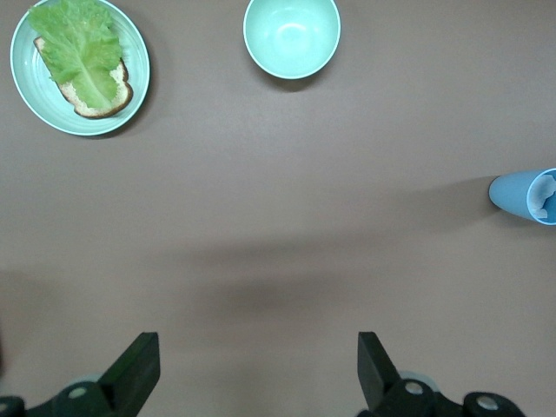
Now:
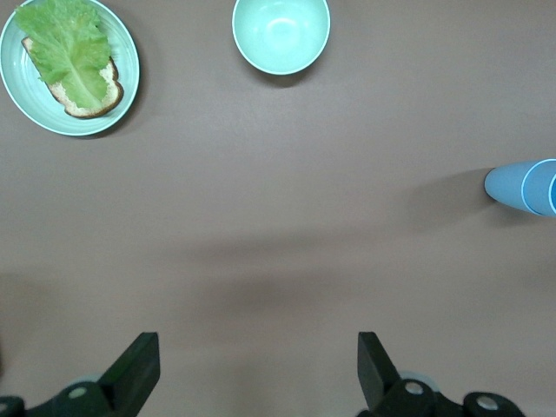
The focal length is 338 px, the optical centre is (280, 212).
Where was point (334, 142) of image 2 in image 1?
[341, 146]
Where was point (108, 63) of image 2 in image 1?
[118, 64]
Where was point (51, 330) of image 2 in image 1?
[54, 330]
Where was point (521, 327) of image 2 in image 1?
[525, 335]
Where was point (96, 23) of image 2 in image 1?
[108, 25]
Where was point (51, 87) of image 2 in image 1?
[61, 87]
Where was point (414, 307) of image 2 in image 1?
[418, 313]
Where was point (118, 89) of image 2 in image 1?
[128, 89]
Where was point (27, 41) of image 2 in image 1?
[39, 41]
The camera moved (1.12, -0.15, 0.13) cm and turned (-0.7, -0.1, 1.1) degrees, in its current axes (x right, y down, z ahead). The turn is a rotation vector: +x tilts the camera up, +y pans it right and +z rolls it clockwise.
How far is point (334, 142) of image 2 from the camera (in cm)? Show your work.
In image 1: (341, 146)
Lens distortion: small
Without the rotation = (341, 146) rotated by (0.7, 0.1, -1.1) degrees = (340, 141)
Parallax in x = 340 - 334 = 6 px, too small to triangulate
Depth by eye ≈ 53.8 cm
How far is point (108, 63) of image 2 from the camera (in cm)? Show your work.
In image 1: (118, 64)
Lens distortion: small
Without the rotation = (118, 64) rotated by (0.7, 0.1, -1.1) degrees = (115, 62)
Parallax in x = 115 - 108 = 7 px, too small to triangulate
Depth by eye ≈ 50.0 cm
